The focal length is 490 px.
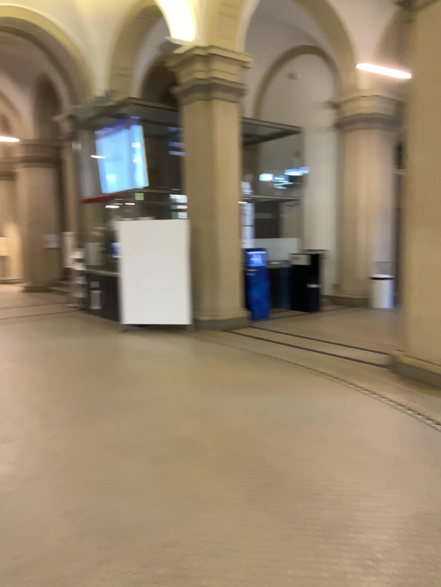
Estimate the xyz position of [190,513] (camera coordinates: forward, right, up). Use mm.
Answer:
(2832, -166, -1306)

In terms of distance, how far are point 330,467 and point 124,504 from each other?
139 cm

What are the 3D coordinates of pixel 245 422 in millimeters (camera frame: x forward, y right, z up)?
(4195, 223, -1152)

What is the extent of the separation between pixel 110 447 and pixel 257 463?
3.75 ft

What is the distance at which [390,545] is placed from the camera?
8.23ft

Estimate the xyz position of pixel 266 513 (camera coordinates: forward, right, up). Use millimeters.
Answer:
(2822, 269, -1302)

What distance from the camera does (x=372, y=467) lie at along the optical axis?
335 centimetres

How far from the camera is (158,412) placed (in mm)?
4434

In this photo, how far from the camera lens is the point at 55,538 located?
2625 mm

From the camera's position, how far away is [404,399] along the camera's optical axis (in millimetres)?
4660

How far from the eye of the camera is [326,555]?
96.5 inches

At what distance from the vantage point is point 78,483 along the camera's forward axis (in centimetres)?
321

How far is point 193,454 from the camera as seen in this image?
3609 mm

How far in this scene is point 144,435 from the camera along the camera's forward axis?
156 inches
